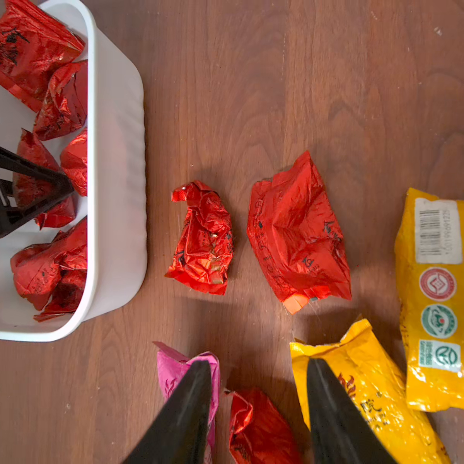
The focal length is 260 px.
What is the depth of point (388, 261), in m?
0.17
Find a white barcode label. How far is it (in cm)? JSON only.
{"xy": [436, 215], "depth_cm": 13.9}
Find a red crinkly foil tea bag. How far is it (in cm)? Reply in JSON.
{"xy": [294, 232], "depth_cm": 16.8}
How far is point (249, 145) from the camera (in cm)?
20.7
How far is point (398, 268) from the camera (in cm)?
15.0
